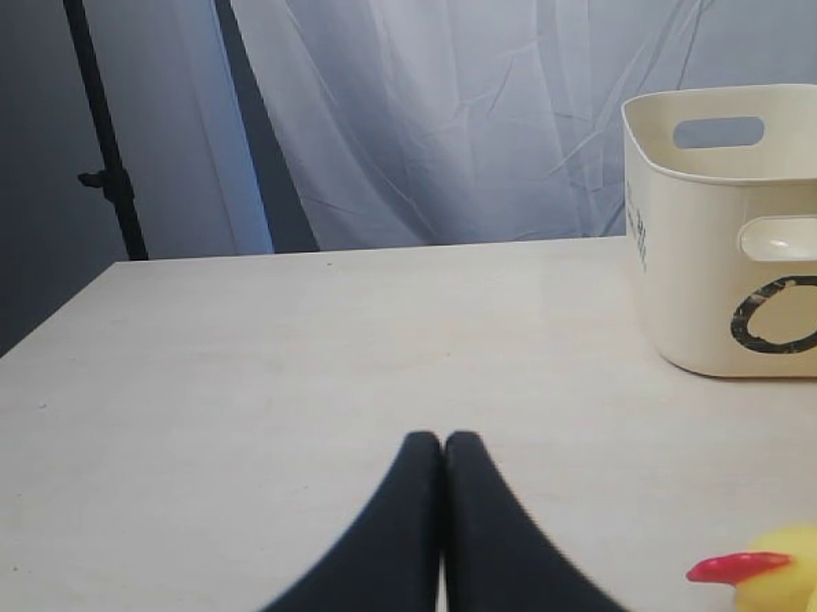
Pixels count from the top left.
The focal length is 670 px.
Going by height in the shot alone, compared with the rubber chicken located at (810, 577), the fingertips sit higher.
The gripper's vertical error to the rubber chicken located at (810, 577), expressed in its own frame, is 5 in down.
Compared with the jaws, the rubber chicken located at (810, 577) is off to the right.
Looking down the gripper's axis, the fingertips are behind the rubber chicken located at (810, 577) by 4 in.
